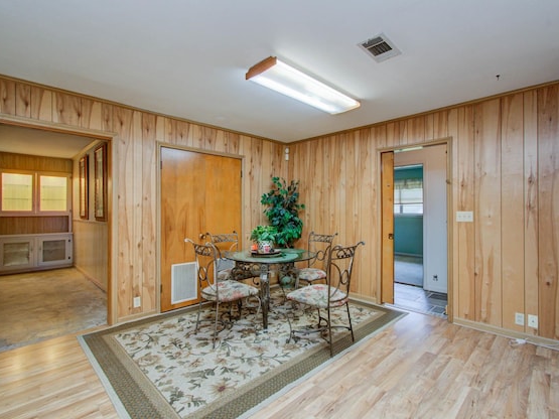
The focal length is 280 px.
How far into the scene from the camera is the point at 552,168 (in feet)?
8.67

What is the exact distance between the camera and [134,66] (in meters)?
2.44

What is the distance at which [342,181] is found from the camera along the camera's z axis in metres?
4.35

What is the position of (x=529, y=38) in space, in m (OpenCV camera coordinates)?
(1.77, -1.21, 1.97)

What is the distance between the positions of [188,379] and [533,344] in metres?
3.16

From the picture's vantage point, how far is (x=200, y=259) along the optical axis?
398 centimetres

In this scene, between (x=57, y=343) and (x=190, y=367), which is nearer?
(x=190, y=367)

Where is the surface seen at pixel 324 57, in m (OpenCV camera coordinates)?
(0.37, -1.22, 2.28)

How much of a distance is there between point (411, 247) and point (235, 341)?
6.23 meters

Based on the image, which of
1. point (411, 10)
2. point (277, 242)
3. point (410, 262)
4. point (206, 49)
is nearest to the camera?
point (411, 10)

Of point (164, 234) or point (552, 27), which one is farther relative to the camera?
point (164, 234)

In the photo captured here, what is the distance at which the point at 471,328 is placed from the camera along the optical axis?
3.06 metres

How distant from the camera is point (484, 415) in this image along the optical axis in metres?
1.78

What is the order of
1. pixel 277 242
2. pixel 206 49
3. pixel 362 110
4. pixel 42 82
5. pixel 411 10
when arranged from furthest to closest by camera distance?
pixel 277 242 > pixel 362 110 > pixel 42 82 > pixel 206 49 > pixel 411 10

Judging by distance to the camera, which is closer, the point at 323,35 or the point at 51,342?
the point at 323,35

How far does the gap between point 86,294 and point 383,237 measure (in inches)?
181

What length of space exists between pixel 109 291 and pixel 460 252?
13.2 feet

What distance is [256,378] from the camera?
2.18 metres

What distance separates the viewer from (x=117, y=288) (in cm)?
326

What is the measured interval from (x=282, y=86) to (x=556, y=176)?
2.71m

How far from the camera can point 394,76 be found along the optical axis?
255 cm

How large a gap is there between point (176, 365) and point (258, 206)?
2732mm

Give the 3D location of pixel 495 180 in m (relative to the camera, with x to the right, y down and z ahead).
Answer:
(2.28, -0.30, 2.96)
